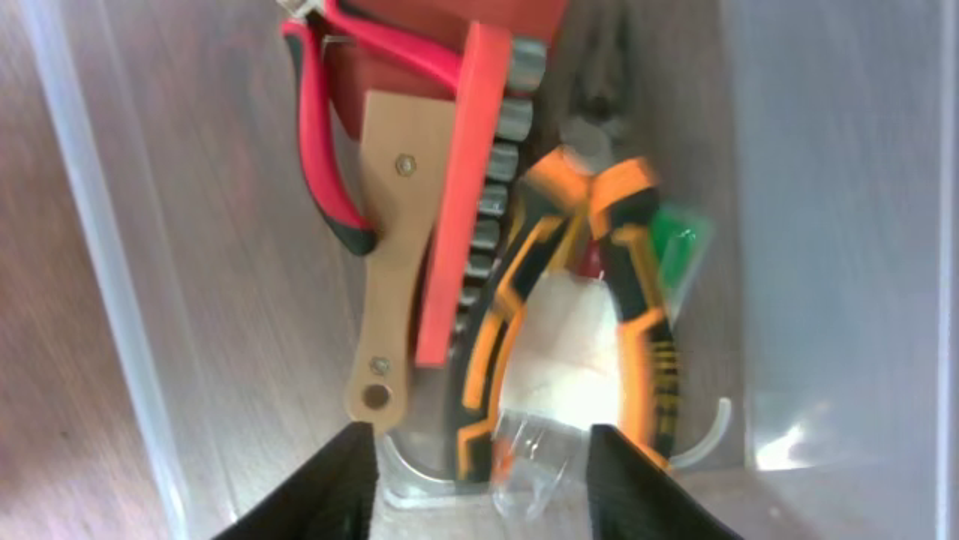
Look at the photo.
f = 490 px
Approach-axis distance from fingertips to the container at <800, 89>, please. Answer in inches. ~4.9in
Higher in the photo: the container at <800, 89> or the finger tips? the container at <800, 89>
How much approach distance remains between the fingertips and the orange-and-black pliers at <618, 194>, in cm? ~7.8cm
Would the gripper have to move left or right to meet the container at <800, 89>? right
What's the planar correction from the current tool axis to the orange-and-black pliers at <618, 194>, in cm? right 4.5cm, up 2.9cm
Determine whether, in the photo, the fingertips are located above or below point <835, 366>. below
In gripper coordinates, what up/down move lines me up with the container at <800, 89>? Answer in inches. up 2.2in
